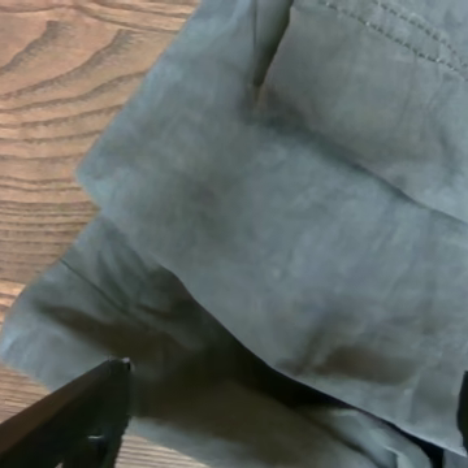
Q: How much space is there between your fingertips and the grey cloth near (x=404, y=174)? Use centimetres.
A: 12.3 centimetres.
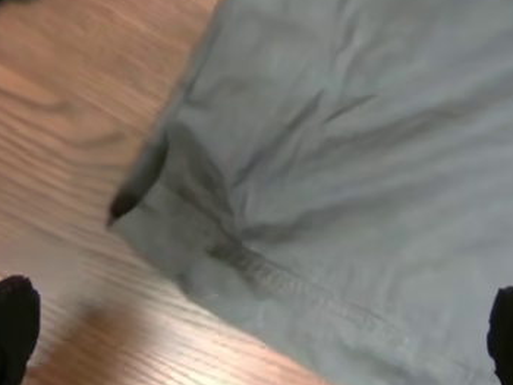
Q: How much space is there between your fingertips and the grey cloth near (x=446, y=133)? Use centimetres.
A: 23.2 centimetres.
